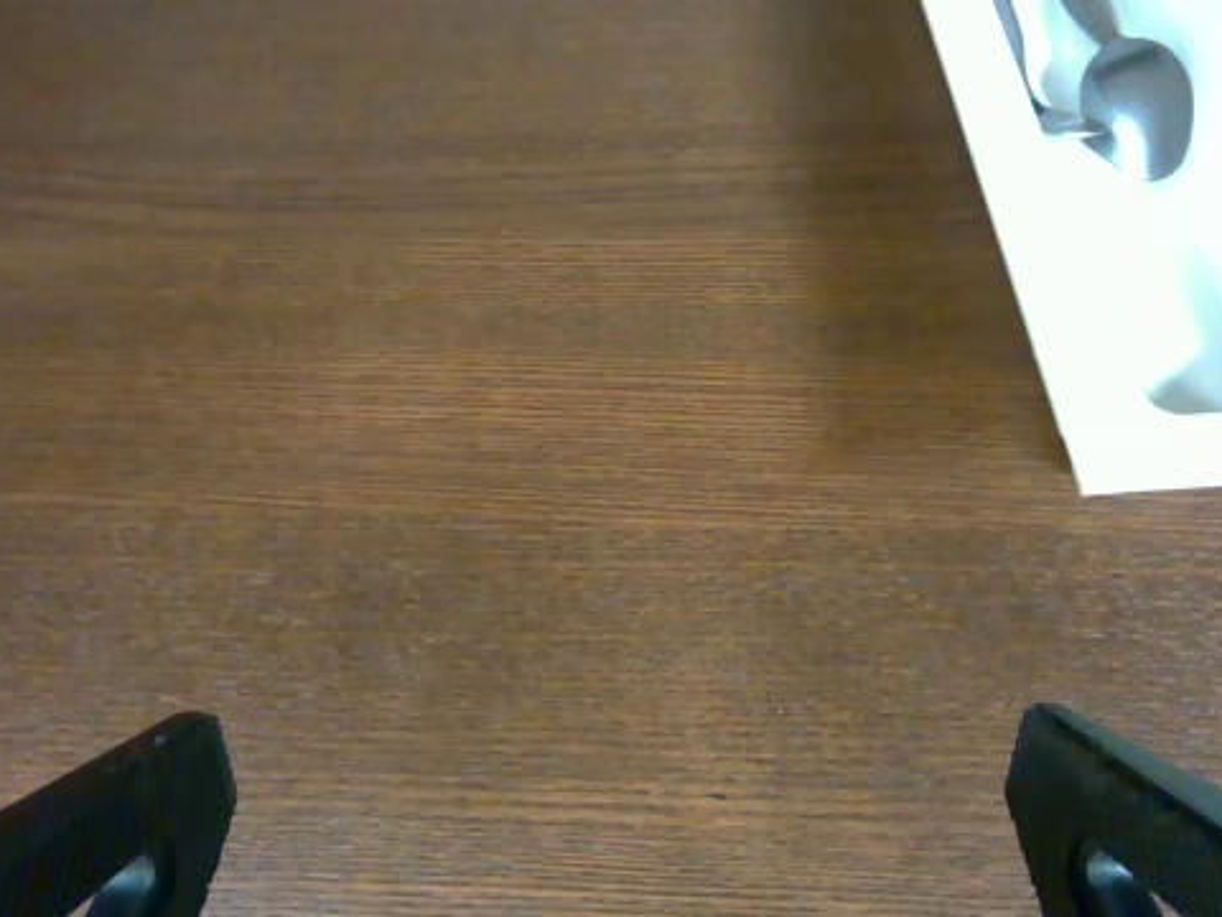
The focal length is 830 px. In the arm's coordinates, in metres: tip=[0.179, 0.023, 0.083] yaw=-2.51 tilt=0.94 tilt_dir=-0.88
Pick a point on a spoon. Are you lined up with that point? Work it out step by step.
Spoon: pixel (1136, 77)
Where the gripper would land if lowered straight down: (655, 819)
Gap right in the picture ≈ 0.152 m
Gap up in the picture ≈ 0.209 m
Picture right, in the arm's axes = (cos(yaw), sin(yaw)) = (cos(-2.51), sin(-2.51)) = (-0.807, -0.590)
Picture up, in the arm's axes = (-sin(yaw), cos(yaw)) = (0.590, -0.807)
Move = gap right × picture right + gap up × picture up = 0.152 × (-0.807, -0.590) + 0.209 × (0.590, -0.807) = (0.001, -0.258) m
Target = tip + move = (0.179, 0.023) + (0.001, -0.258) = (0.180, -0.235) m
Distance to move = √(0.001² + (-0.258)²) = 0.258 m
Lined up (within 0.02 m)? 0.258 ≥ 0.02, so no
